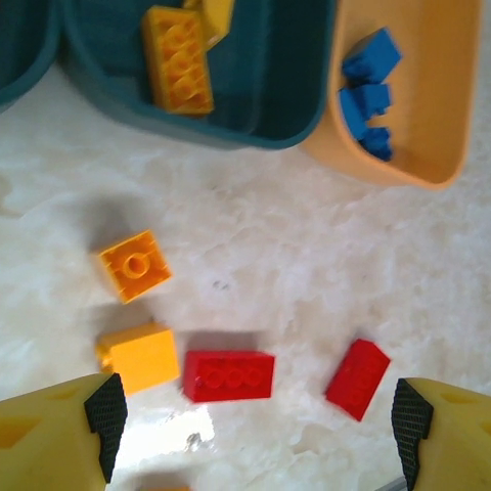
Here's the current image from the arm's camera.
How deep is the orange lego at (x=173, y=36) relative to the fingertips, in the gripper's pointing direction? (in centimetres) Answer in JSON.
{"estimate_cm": 21.9}
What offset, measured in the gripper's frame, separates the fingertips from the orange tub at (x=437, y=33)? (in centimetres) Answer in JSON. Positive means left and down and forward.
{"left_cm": -17.6, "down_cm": -9.1, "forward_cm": 38.2}
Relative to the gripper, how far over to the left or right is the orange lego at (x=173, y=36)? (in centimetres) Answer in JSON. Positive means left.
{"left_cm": 5.5}
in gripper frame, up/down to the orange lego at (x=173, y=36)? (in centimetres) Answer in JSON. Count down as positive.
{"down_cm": -8.2}
